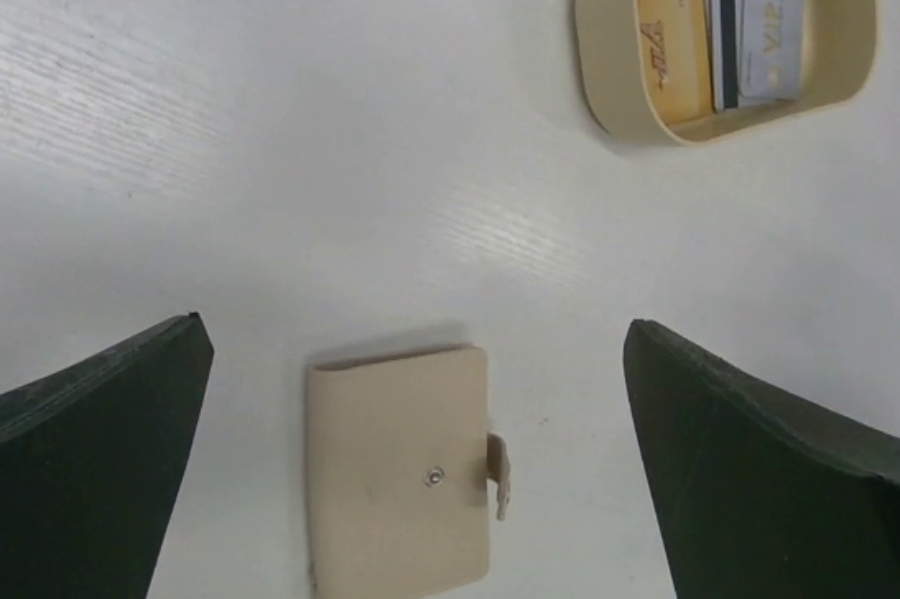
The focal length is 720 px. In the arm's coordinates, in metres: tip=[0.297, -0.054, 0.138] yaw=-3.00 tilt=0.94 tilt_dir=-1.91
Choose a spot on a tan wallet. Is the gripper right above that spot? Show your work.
Tan wallet: pixel (403, 453)
Where the gripper would land: (240, 267)
Gap right in the picture: about 0.060 m
Gap up in the picture: about -0.077 m
Picture right, in the arm's axes = (cos(yaw), sin(yaw)) = (cos(-3.00), sin(-3.00)) = (-0.990, -0.141)
Picture up, in the arm's axes = (-sin(yaw), cos(yaw)) = (0.141, -0.990)
Move = gap right * picture right + gap up * picture up = 0.060 * (-0.990, -0.141) + (-0.077) * (0.141, -0.990) = (-0.070, 0.068) m
Target = tip + move = (0.297, -0.054) + (-0.070, 0.068) = (0.227, 0.014) m
Length of the move = sqrt((-0.070)^2 + 0.068^2) = 0.098 m
Lined up (within 0.02 m)? 0.098 >= 0.02, so no
